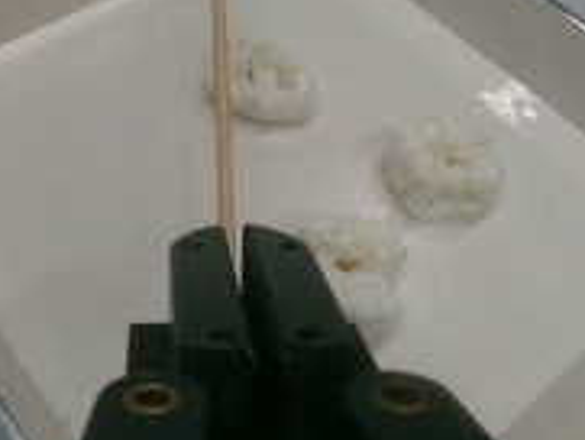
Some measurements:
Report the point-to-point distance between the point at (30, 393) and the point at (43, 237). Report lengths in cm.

About 3.3 centimetres

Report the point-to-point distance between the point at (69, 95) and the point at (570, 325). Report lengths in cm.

About 11.5 centimetres

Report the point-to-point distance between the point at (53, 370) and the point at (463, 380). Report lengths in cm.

About 7.5 centimetres

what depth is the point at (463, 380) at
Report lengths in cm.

About 13.6 centimetres

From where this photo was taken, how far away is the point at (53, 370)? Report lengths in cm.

About 11.9 centimetres

